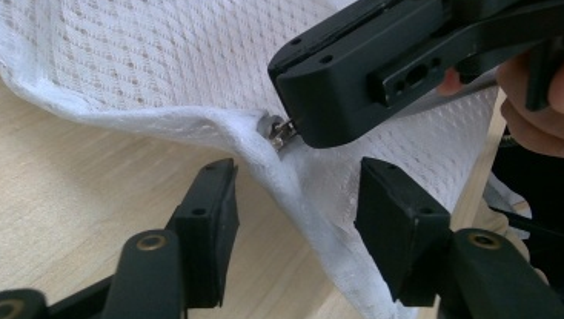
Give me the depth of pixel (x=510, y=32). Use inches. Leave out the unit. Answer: 3.3
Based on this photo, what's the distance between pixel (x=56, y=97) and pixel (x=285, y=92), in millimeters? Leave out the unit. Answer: 80
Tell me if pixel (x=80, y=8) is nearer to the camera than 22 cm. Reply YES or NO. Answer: YES.
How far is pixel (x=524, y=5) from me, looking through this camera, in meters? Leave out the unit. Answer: 0.082
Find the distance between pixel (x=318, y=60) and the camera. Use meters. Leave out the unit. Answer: 0.079
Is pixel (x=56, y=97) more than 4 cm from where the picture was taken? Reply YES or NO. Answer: YES.
